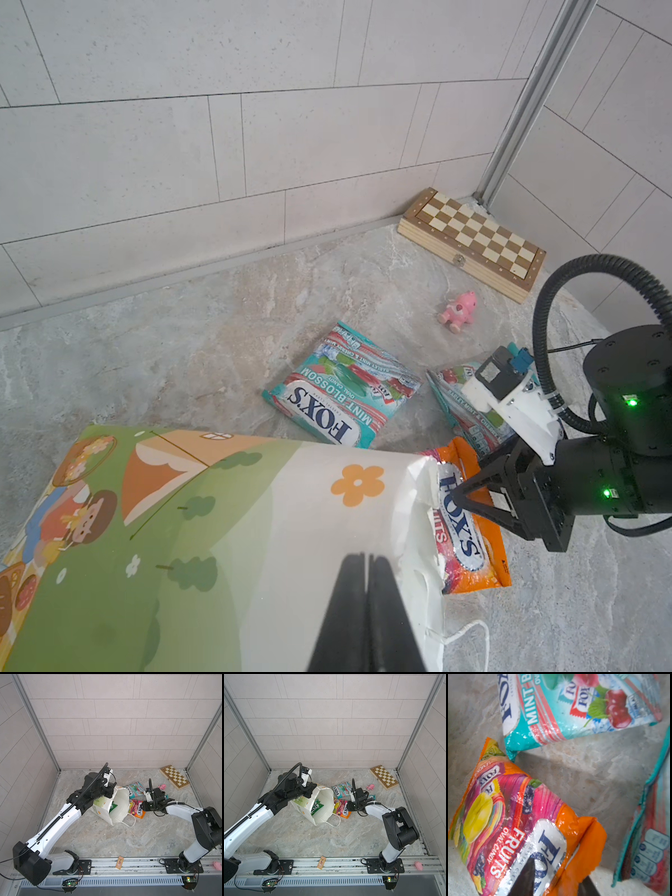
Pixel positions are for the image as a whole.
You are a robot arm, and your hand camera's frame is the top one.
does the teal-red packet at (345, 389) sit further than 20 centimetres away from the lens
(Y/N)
Y
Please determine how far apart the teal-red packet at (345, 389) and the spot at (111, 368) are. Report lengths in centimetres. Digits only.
26.5
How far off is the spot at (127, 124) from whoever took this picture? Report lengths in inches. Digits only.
16.1
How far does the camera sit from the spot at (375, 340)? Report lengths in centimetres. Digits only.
52.1
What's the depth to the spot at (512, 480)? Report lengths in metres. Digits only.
0.287
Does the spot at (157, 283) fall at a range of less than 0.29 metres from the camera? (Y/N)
N
